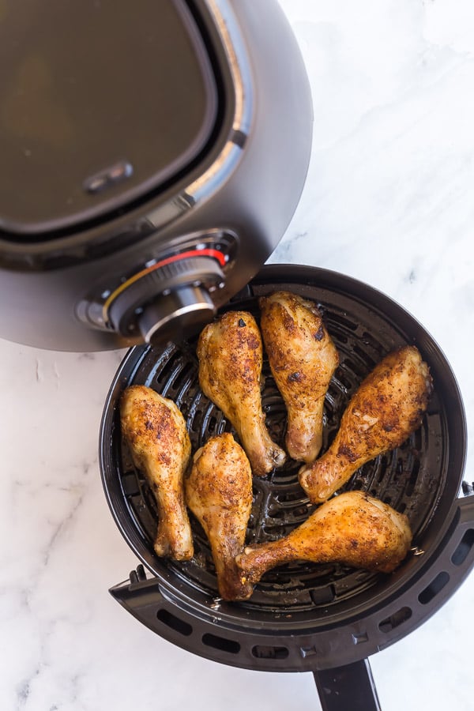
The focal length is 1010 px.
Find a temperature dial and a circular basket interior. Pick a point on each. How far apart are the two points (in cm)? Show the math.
Temperature dial: pixel (167, 299), depth ≈ 48.4 cm
Circular basket interior: pixel (281, 490), depth ≈ 65.2 cm
Offset in the image plane ≈ 12.9 cm
Depth offset = 65.2 - 48.4 = 16.8 cm
Straight-line distance = √(offset in the image plane² + depth offset²) = √(12.9² + 16.8²) = 21.2 cm
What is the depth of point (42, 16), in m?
0.460
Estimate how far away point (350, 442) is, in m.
0.622
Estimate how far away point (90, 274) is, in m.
0.470
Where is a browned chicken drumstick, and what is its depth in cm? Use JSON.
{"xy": [161, 463], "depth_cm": 61.3}
